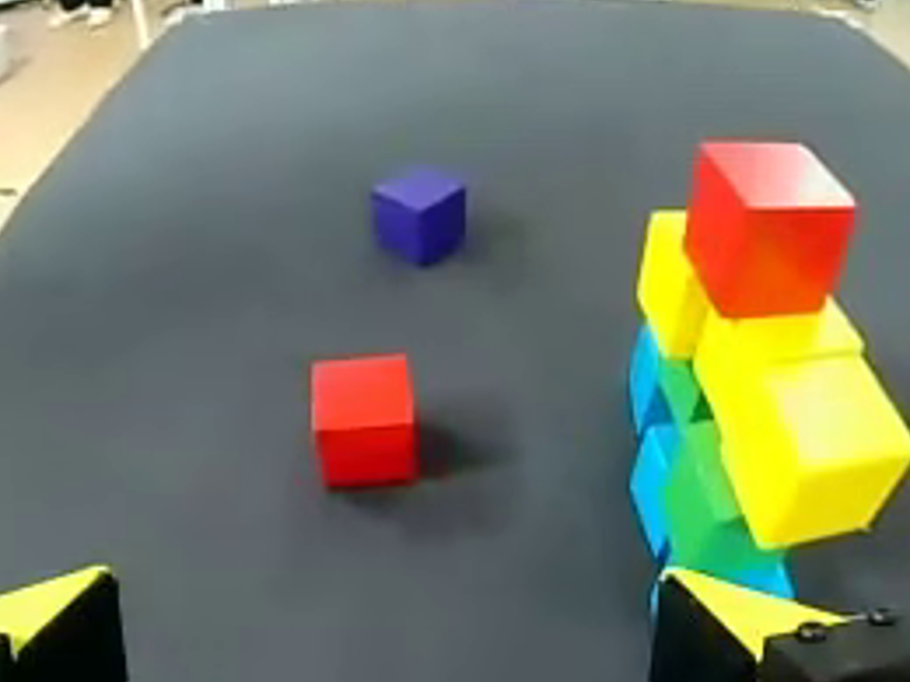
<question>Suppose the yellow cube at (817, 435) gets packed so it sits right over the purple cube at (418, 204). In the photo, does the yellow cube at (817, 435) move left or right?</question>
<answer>left</answer>
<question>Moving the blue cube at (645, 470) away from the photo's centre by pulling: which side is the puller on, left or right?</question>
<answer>right</answer>
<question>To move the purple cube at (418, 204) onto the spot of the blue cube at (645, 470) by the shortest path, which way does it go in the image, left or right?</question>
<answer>right</answer>
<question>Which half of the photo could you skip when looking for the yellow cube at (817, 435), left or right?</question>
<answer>left</answer>
